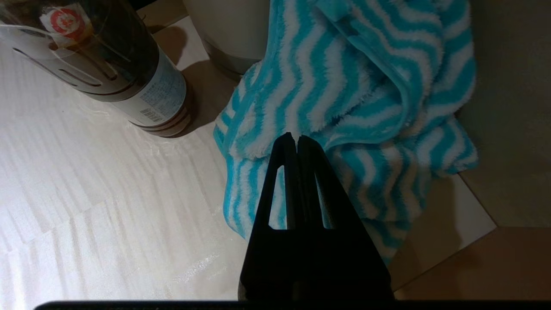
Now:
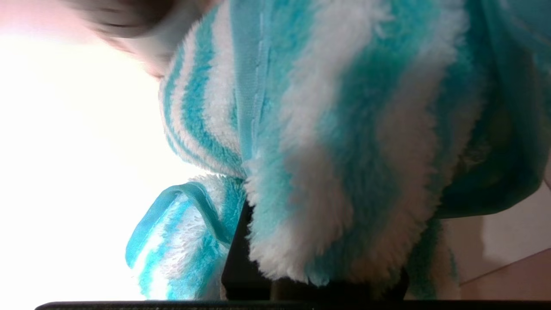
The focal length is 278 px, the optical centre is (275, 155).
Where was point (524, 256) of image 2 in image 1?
[457, 249]
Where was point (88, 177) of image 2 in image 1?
[67, 224]
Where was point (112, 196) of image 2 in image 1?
[92, 240]
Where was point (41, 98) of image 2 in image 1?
[12, 152]
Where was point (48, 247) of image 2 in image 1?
[29, 299]
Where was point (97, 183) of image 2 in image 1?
[77, 229]
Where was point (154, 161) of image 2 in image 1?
[132, 202]
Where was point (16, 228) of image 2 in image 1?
out of view
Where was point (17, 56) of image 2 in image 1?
out of view
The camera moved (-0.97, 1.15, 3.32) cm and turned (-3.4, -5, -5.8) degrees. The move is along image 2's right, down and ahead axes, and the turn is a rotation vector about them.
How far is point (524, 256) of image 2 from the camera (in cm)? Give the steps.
Same point in image 1: (457, 249)
Lens distortion: small
Corrected for the turn = (457, 249) rotated by (3.4, 5, 5.8) degrees = (479, 256)
Shift in x = 479 − 524 = -45 px
Pixels from centre = 479 − 275 = 204 px
Depth = (focal length × move right − pixels from centre × move ahead) ÷ shift = (278 × (-0.97) − 204 × 3.32) ÷ (-45) = (-269.66 − 677.28) ÷ (-45) = -946.94 ÷ (-45) = 21.0 cm
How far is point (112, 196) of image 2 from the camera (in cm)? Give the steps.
Same point in image 1: (92, 240)
Lens distortion: small
Corrected for the turn = (92, 240) rotated by (3.4, 5, 5.8) degrees = (121, 202)
Shift in x = 121 − 112 = 9 px, too small to triangulate
Estimated depth ≈ 26.3 cm
